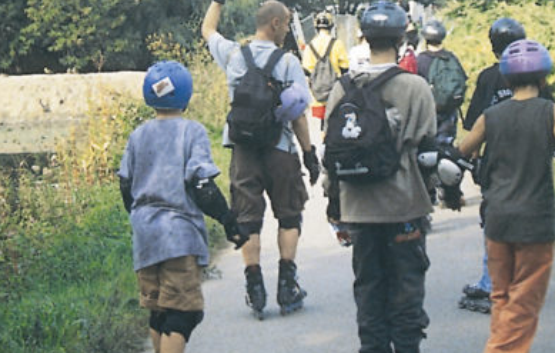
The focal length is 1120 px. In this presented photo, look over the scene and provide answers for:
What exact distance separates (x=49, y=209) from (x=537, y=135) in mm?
6646

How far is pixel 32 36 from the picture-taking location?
45.8m

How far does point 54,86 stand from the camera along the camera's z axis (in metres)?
33.8

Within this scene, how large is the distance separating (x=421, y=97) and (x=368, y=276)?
1005 millimetres

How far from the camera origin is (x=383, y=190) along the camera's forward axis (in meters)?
5.93

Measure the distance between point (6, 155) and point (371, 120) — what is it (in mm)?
19273

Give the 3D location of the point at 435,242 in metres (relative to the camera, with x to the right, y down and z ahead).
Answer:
(1.46, 0.61, 10.28)

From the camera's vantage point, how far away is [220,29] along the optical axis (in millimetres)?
42463

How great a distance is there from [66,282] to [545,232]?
427 centimetres

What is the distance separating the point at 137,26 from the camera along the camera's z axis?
46948 millimetres

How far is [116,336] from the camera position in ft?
22.7

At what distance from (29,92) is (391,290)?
1146 inches

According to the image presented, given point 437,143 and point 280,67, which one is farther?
point 280,67

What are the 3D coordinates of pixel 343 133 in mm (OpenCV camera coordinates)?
(346, -225, 5881)

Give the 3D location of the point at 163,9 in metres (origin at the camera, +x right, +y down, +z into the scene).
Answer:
(-4.77, -7.01, 47.27)

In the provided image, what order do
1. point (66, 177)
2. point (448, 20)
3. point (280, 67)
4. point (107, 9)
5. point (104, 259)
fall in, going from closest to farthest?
point (280, 67)
point (104, 259)
point (66, 177)
point (448, 20)
point (107, 9)

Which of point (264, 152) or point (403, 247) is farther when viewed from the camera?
point (264, 152)

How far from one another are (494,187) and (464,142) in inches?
11.2

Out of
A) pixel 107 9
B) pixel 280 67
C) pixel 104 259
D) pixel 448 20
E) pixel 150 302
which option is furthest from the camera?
pixel 107 9

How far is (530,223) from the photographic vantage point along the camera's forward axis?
5.32 metres

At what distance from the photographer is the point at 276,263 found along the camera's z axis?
31.4 ft

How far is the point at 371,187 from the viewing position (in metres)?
5.96

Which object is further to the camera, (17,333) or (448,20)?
(448,20)
